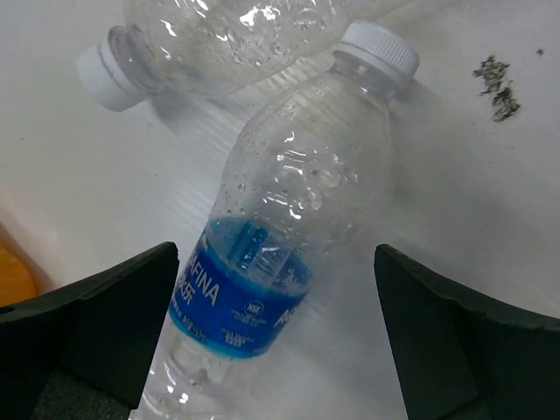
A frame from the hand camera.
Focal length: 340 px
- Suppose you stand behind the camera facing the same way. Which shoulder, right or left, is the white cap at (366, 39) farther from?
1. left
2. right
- 1. left
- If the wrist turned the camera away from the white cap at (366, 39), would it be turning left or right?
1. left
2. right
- 1. left
